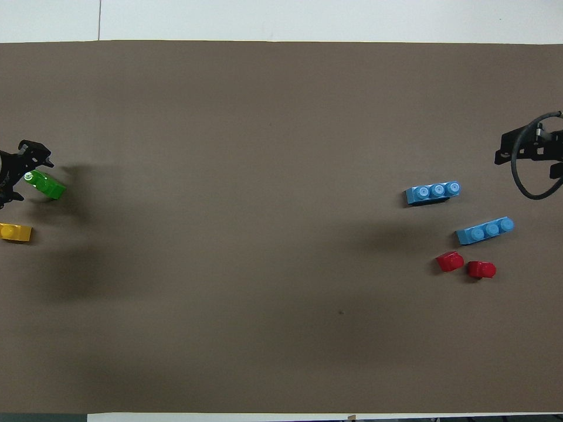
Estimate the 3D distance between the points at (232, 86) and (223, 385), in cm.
63.5
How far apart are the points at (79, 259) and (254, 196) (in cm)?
39.1
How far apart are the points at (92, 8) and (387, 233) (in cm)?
82.7
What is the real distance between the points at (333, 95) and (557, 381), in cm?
74.8
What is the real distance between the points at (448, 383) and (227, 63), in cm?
82.2
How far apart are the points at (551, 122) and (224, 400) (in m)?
0.919
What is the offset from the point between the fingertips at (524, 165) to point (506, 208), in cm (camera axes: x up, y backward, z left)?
-6.4, -24.2, -11.8
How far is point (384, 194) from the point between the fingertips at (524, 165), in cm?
28.8
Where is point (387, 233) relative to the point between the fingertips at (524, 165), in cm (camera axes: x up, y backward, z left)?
-11.7, -24.1, 13.5
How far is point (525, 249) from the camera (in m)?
0.846
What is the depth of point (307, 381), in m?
0.817
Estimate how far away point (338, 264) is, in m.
0.844
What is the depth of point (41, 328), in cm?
82.2
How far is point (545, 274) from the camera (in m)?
0.843
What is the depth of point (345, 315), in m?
0.836
